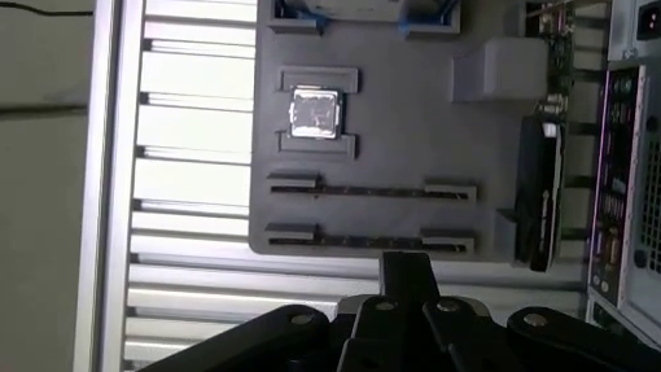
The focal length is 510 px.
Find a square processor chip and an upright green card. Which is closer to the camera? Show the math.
Square processor chip: pixel (314, 114), depth ≈ 35.5 cm
Upright green card: pixel (543, 184), depth ≈ 29.7 cm
Compare the depths: 29.7 < 35.5
Closer: upright green card
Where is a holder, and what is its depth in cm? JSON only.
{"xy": [394, 136], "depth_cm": 36.7}
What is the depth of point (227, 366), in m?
0.089
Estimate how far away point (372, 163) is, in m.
0.367
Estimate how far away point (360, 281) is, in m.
0.377
